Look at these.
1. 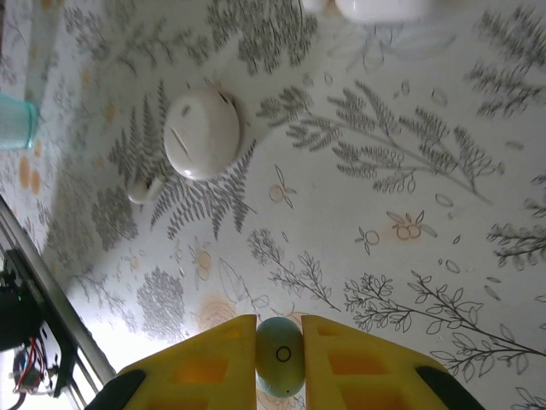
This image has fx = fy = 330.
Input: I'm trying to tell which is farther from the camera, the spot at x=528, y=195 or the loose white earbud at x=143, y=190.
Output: The loose white earbud at x=143, y=190
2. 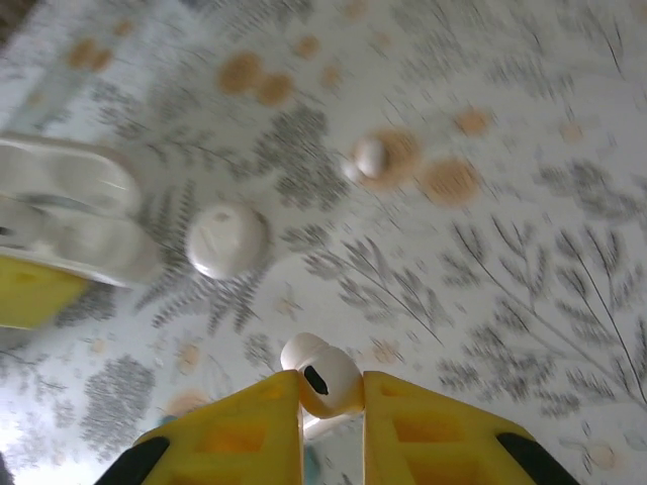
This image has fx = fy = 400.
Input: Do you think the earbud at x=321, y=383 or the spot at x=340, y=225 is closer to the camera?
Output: The earbud at x=321, y=383
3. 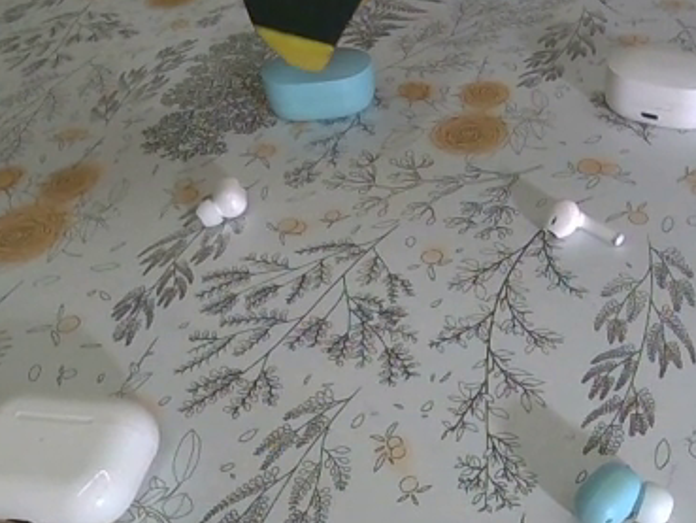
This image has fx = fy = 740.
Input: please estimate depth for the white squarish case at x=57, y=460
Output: Around 22.4 cm
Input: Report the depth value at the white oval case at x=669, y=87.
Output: Around 33.9 cm
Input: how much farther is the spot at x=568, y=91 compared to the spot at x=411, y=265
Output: Around 9.1 cm
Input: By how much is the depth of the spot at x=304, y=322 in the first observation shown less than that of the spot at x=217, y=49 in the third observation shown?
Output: 40.5 cm
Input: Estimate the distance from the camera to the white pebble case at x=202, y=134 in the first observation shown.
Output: Around 16.7 cm
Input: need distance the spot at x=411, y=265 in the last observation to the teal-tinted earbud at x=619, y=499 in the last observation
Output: Around 13.4 cm
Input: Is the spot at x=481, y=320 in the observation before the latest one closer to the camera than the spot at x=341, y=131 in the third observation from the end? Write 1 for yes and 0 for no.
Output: 0
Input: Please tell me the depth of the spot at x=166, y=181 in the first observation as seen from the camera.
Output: Around 22.1 cm
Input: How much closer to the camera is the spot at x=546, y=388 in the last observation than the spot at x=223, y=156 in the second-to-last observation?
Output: 4.0 cm
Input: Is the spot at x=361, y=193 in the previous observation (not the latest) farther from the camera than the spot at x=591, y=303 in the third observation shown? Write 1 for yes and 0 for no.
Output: 0
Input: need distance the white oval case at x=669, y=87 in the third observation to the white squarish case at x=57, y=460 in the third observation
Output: Around 29.9 cm
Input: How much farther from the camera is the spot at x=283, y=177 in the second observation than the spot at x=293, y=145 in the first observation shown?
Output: 9.9 cm
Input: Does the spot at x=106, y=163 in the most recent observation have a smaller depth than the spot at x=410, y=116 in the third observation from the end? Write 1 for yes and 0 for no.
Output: 0
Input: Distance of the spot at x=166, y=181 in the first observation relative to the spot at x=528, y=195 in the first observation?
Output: Around 19.3 cm
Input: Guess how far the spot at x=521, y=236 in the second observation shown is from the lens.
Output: Around 19.3 cm
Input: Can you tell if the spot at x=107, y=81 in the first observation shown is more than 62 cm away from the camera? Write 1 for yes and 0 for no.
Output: 0
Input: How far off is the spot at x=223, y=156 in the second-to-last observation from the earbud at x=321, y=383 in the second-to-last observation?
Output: Around 23.1 cm
